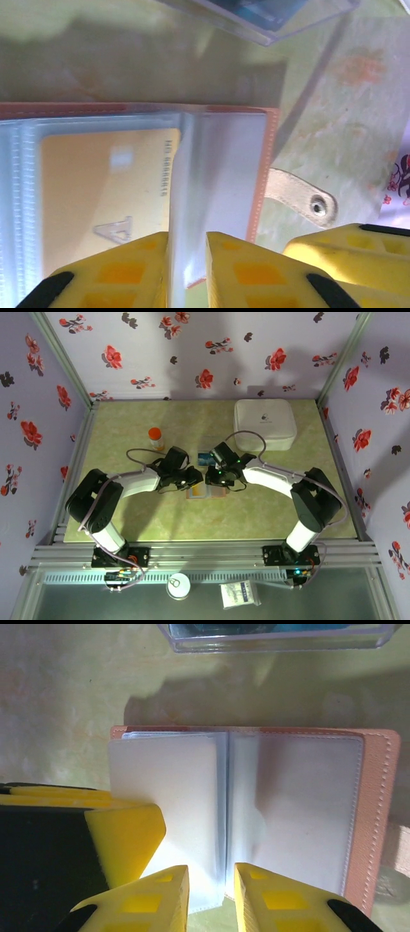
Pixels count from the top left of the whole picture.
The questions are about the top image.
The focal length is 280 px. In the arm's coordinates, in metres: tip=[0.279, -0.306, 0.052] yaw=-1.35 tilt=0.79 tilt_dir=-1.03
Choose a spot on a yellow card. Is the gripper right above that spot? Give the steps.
Yellow card: at (102, 185)
Spot straight below the gripper: (146, 202)
Gap right in the image ≈ -0.018 m
Gap up in the image ≈ 0.013 m
Image right, in the arm's axes = (cos(yaw), sin(yaw)) = (cos(-1.35), sin(-1.35)) = (0.219, -0.976)
Image up, in the arm's axes = (-sin(yaw), cos(yaw)) = (0.976, 0.219)
Move = gap right × image right + gap up × image up = -0.018 × (0.219, -0.976) + 0.013 × (0.976, 0.219) = (0.009, 0.020) m
Target = tip + move = (0.279, -0.306) + (0.009, 0.020) = (0.288, -0.286) m
Distance to move = √(0.009² + 0.020²) = 0.022 m
Lined up (within 0.02 m)? 0.022 ≥ 0.02, so no
